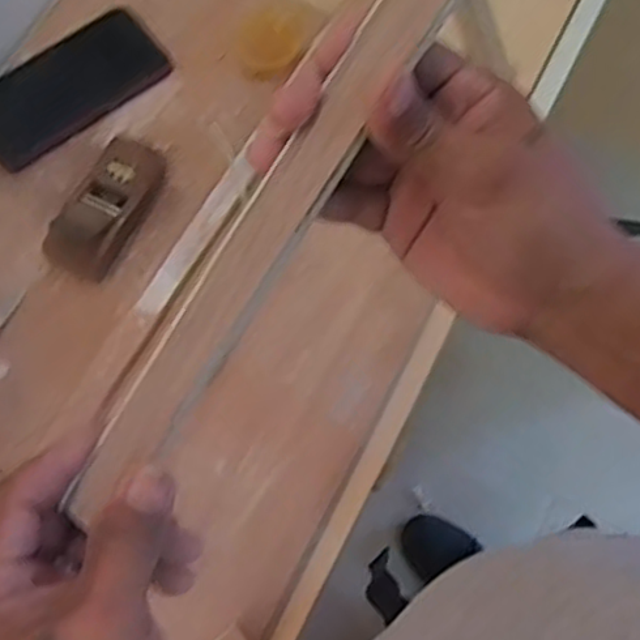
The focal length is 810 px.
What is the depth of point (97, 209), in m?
0.58
